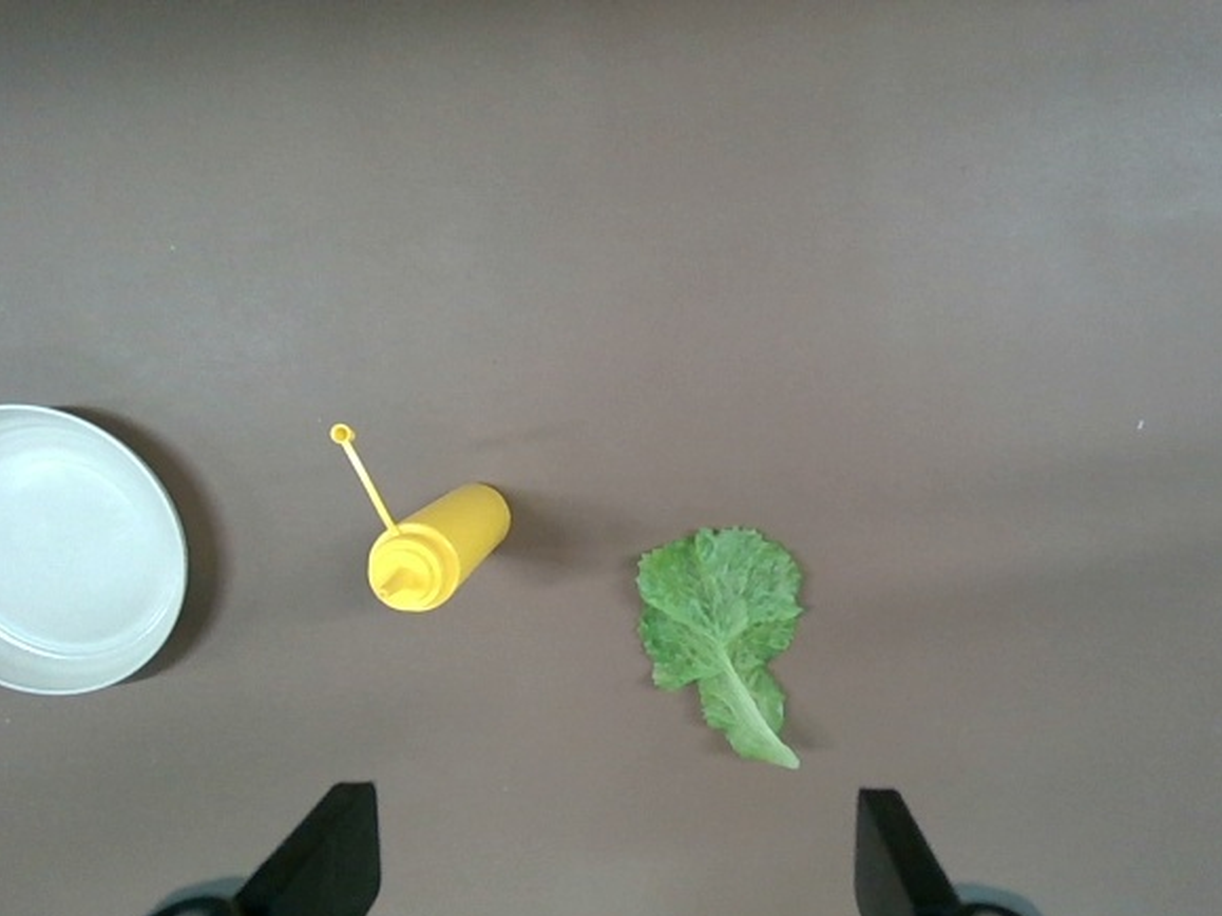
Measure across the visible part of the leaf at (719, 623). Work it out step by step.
True span: about 13.7 cm
Opposite edges: (719, 530), (719, 729)
Apparent span = 729 - 530 = 199 px
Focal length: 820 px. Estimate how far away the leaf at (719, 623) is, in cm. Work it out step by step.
Depth = focal length * true span / apparent span = 820 * 13.7 / 199 = 56.5 cm
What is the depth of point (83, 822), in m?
0.601
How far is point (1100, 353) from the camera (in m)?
0.536
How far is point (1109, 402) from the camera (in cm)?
54.2
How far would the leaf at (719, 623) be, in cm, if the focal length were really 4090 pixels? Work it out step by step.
Depth = focal length * true span / apparent span = 4090 * 13.7 / 199 = 281.6 cm
